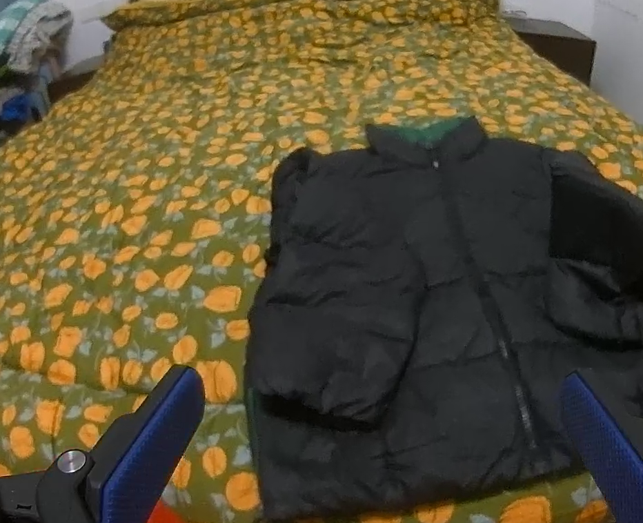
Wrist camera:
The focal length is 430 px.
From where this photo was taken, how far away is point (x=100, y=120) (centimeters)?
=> Point (x=100, y=120) sits about 108.9 centimeters away.
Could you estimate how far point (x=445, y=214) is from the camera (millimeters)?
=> Somewhere near 574 millimeters.
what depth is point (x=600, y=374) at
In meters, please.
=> Looks like 0.333 meters.
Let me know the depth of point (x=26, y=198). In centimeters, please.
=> Somewhere near 80.8 centimeters.
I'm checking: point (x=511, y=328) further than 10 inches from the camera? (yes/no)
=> yes
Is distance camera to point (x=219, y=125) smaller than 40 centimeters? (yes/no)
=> no
